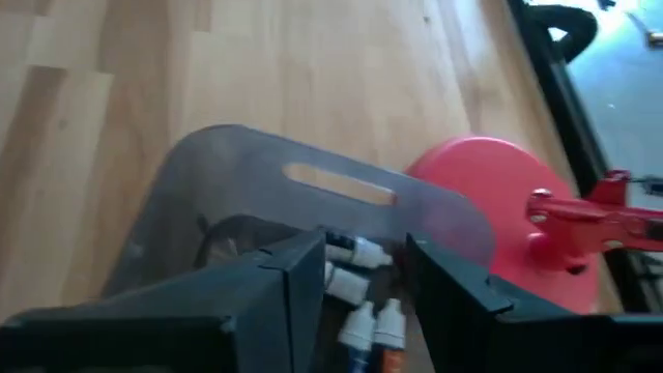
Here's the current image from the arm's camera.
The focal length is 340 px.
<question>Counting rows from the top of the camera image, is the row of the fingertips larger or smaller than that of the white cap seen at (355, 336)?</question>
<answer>Smaller.</answer>
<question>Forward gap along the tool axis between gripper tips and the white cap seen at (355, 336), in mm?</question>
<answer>40 millimetres.</answer>
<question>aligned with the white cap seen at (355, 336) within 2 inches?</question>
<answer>No.</answer>
